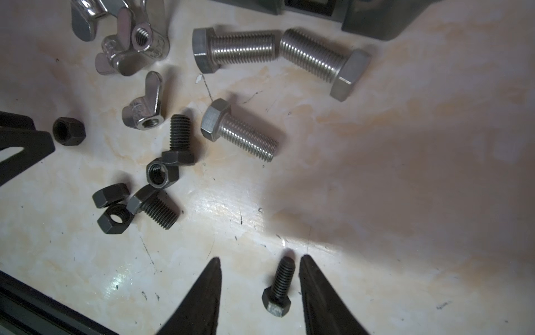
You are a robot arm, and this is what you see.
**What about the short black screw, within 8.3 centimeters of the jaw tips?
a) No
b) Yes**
b

